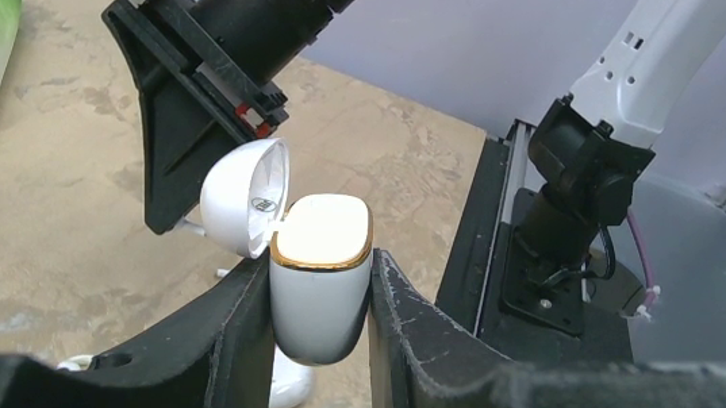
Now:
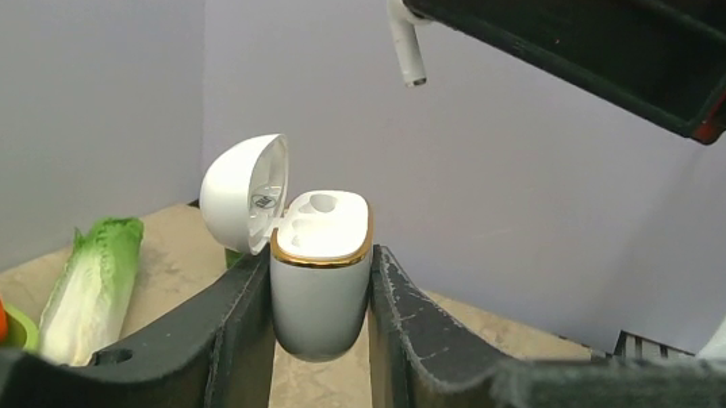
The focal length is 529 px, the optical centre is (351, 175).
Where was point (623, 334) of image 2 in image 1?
[517, 122]
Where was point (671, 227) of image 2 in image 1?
[577, 17]
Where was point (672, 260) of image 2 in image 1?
[572, 50]
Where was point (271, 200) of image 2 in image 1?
moved
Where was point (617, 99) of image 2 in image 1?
moved
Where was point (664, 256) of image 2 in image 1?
[565, 45]
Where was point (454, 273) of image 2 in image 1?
[367, 59]
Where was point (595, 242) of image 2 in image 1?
[505, 30]
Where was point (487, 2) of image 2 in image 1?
moved
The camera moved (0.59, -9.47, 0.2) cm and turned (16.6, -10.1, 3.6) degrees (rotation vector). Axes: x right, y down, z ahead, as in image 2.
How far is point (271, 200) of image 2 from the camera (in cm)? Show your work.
In image 1: it moved, so can't triangulate
Estimated depth ≈ 12.6 cm
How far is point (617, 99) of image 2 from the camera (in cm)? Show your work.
In image 1: it moved, so can't triangulate
Estimated depth ≈ 13.1 cm
